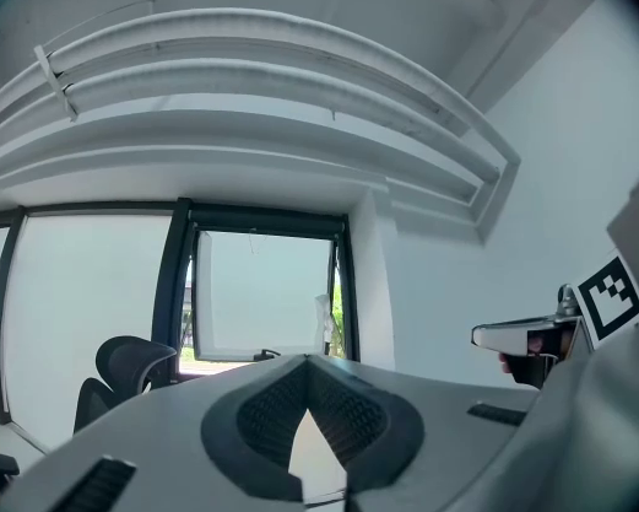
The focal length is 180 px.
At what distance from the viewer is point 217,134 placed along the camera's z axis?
709 mm

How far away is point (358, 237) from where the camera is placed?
3.151 feet

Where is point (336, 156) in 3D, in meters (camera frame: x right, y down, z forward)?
(0.094, -0.524, 0.909)

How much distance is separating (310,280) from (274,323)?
0.342 meters

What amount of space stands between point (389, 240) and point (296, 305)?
0.649m

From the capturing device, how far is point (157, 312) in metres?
0.619

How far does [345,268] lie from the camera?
3.289 ft

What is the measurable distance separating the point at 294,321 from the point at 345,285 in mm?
390

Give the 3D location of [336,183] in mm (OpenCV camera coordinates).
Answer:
(82, -340, 837)

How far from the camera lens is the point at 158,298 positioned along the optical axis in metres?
0.637

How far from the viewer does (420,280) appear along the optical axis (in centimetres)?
80.1

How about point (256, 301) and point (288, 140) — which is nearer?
point (288, 140)

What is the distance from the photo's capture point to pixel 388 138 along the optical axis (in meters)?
0.821

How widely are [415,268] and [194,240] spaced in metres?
1.126

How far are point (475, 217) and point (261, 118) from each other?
1.617m

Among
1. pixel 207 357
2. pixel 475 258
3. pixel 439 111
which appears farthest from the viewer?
pixel 475 258

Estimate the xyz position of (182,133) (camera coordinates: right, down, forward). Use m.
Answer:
(-0.641, -0.589, 0.651)

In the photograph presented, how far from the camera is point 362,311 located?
875 mm

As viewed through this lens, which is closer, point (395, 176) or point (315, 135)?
point (315, 135)

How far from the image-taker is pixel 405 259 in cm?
81.0

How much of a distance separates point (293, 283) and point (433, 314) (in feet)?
2.492

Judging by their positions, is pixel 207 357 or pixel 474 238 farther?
pixel 474 238

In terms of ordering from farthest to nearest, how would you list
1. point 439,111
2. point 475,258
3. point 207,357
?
point 475,258 > point 207,357 > point 439,111
